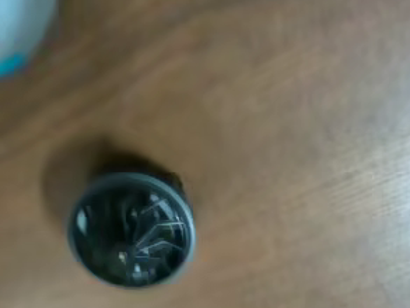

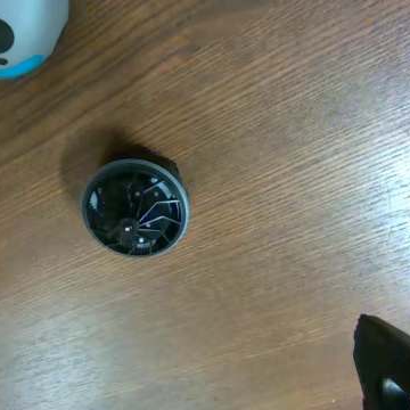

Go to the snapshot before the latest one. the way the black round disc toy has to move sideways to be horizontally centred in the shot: right.
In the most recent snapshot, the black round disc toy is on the left.
